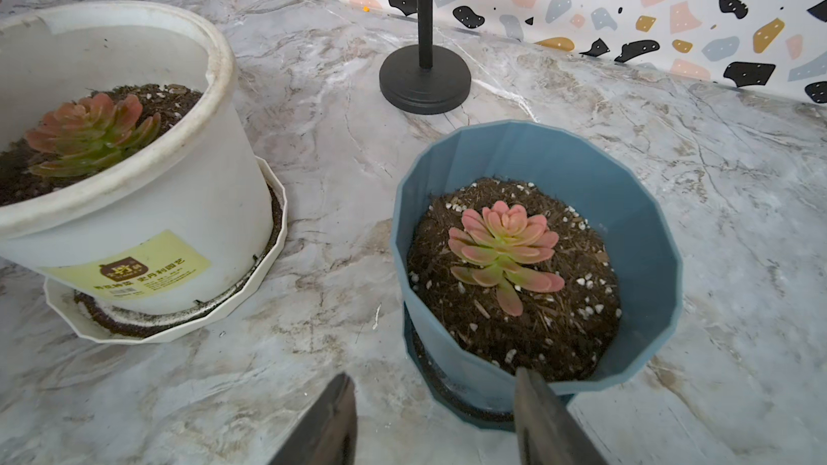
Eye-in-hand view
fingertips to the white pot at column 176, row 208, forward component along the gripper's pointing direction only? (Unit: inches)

3.9 inches.

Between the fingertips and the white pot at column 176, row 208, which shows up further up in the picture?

The white pot at column 176, row 208.

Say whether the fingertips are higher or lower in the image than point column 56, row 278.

Lower.

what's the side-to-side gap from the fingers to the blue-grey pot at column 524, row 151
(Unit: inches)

Right: 2.1 inches.

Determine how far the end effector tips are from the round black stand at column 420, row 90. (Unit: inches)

13.1 inches.

